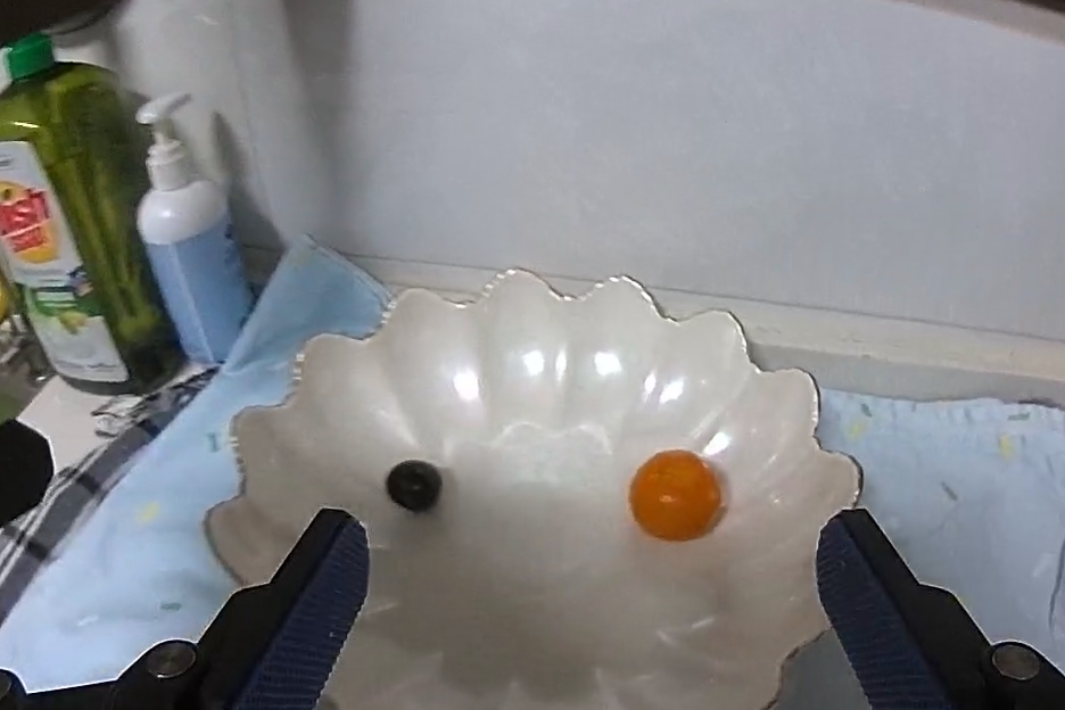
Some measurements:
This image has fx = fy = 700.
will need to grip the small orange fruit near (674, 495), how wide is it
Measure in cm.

Best guess: 4.4 cm.

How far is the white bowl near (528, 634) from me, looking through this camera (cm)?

That's 28.9 cm.

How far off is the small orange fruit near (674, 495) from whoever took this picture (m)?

The small orange fruit near (674, 495) sits about 0.316 m away.

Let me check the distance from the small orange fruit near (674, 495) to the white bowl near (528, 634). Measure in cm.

Straight line: 9.2 cm.

